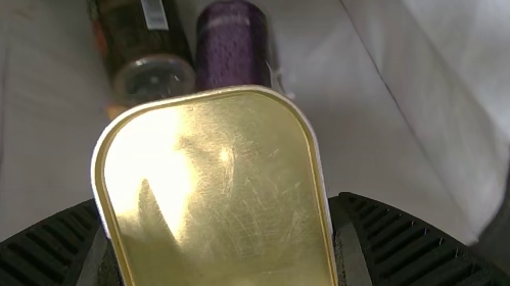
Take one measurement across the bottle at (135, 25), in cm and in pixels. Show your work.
True span ~ 6.2 cm
Endpoints: (94, 36), (178, 14)
Span in pixels = sqrt((178 - 94)**2 + (36 - 14)**2) = 87 px
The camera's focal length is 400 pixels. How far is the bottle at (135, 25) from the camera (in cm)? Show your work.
Distance from the camera = focal length * true span / span in pixels = 400 * 6.2 / 87 = 28.5 cm
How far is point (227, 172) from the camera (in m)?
0.10
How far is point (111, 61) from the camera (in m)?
0.28
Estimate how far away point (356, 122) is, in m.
0.31
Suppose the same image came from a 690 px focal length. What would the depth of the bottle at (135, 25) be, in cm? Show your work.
Distance from the camera = focal length * true span / span in pixels = 690 * 6.2 / 87 = 49.2 cm
